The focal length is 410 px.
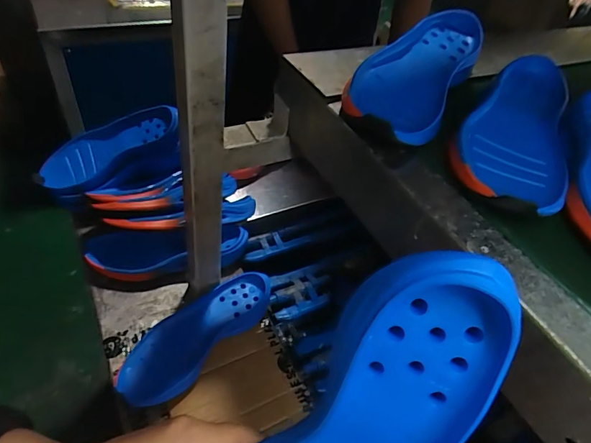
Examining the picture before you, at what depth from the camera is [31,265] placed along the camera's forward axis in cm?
154.3

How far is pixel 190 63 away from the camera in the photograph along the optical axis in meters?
0.382

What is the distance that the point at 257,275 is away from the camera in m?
0.660

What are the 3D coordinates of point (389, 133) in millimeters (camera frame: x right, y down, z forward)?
(77, -73, 337)

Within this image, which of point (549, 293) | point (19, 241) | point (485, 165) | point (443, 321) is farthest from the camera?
point (19, 241)

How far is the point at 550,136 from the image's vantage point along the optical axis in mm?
383

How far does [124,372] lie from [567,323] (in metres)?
0.516

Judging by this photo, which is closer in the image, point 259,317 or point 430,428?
point 430,428

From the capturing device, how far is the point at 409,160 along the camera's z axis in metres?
0.359

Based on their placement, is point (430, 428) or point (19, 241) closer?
point (430, 428)

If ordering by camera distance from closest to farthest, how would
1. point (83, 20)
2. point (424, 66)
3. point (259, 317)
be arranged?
point (424, 66)
point (259, 317)
point (83, 20)

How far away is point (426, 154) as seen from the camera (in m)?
0.365

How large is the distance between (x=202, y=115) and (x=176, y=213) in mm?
280

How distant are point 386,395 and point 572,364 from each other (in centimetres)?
12.3

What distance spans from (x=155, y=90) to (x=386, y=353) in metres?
1.436

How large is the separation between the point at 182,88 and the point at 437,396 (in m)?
1.381

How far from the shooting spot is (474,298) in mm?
199

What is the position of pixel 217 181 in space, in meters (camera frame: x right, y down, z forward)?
(-0.095, -0.048, 0.496)

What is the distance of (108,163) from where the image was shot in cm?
73.6

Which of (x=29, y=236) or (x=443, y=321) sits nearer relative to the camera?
(x=443, y=321)

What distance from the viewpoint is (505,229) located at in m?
0.311

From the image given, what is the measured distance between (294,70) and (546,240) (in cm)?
29.0

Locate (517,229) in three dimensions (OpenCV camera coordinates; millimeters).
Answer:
(169, 6, 312)
